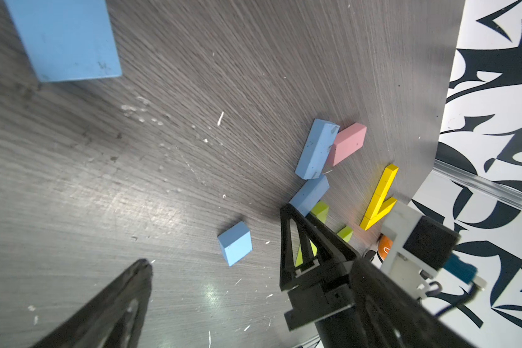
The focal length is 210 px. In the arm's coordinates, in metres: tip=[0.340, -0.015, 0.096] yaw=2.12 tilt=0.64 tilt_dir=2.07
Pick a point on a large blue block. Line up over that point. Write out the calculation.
Large blue block: at (62, 26)
Going straight down, the gripper lands at: (180, 182)
Error right in the image ≈ -0.037 m
Error up in the image ≈ 0.092 m
Image right, in the arm's axes = (cos(yaw), sin(yaw)) = (cos(2.12), sin(2.12)) = (-0.522, 0.853)
Image up, in the arm's axes = (-sin(yaw), cos(yaw)) = (-0.853, -0.522)
Move = error right × image right + error up × image up = -0.037 × (-0.522, 0.853) + 0.092 × (-0.853, -0.522) = (-0.059, -0.080) m
Goal = tip + move = (0.340, -0.015) + (-0.059, -0.080) = (0.281, -0.095) m
Length of the move = √((-0.059)² + (-0.080)²) = 0.099 m
Lined up already (within 0.02 m)? 0.099 ≥ 0.02, so no
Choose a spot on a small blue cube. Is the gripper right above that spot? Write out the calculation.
Small blue cube: at (234, 243)
Going straight down, the gripper lands at: (180, 182)
Error right in the image ≈ 0.036 m
Error up in the image ≈ -0.072 m
Image right, in the arm's axes = (cos(yaw), sin(yaw)) = (cos(2.12), sin(2.12)) = (-0.522, 0.853)
Image up, in the arm's axes = (-sin(yaw), cos(yaw)) = (-0.853, -0.522)
Move = error right × image right + error up × image up = 0.036 × (-0.522, 0.853) + (-0.072) × (-0.853, -0.522) = (0.043, 0.068) m
Goal = tip + move = (0.340, -0.015) + (0.043, 0.068) = (0.383, 0.053) m
Length of the move = √(0.043² + 0.068²) = 0.080 m
Lined up (within 0.02 m)? 0.080 ≥ 0.02, so no
